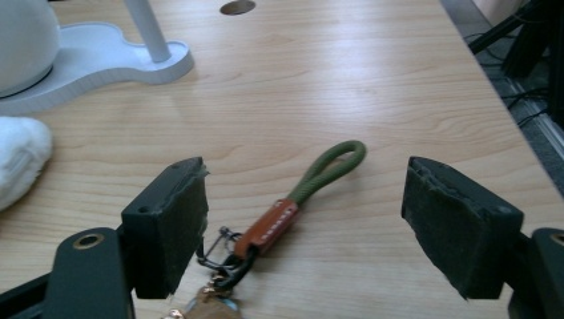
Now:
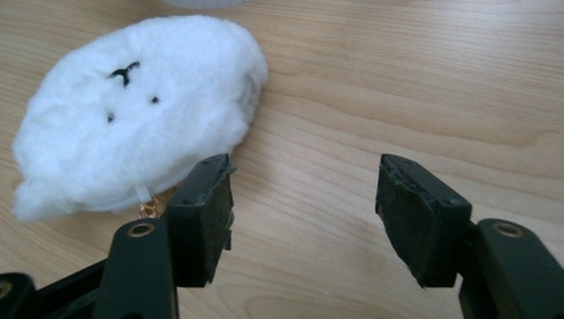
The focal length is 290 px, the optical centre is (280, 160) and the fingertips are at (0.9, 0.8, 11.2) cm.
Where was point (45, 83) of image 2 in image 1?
out of view
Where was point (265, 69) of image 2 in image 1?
[46, 144]
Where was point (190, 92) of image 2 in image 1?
out of view
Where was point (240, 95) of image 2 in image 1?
[7, 162]
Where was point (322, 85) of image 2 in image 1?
[100, 149]
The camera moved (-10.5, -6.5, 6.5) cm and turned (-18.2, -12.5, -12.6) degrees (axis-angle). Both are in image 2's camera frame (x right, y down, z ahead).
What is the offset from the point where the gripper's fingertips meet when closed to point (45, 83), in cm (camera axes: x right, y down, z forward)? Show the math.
Match in image 1: out of view, so can't triangulate
Depth ≈ 16.8 cm
Right of the camera ≈ -13.8 cm
Down from the camera ≈ -4.5 cm
From the fingertips = (right, down, depth) − fingertips = (-13.8, -4.5, 16.8) − (0.9, 0.8, 11.2) = (-14.7, -5.3, 5.6) cm
Between the fingers? no
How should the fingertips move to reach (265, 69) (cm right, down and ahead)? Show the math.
Match in image 1: (46, 144)
Lens distortion: small
Corrected for the turn = (46, 144) rotated by (18.2, 12.5, 12.6) degrees = (138, 13)
Parallax in x = 138 − 265 = -127 px
Pixels from centre = 138 − 280 = -142 px
Depth = (focal length × move right − pixels from centre × move ahead) / parallax = (290 × (-10.5) − (-142) × 6.5) / (-127) = (-3045 − (-923)) / (-127) = -2122 / (-127) = 16.7 cm
Right of the camera = (x − centre x) × depth / focal length = (265 − 280) × 16.7 / 290 = -0.9 cm
Down from the camera = (y − centre y) × depth / focal length = (69 − 160) × 16.7 / 290 = -5.2 cm
From the fingertips = (right, down, depth) − fingertips = (-0.9, -5.2, 16.7) − (0.9, 0.8, 11.2) = (-1.8, -6.0, 5.5) cm
Between the fingers? no
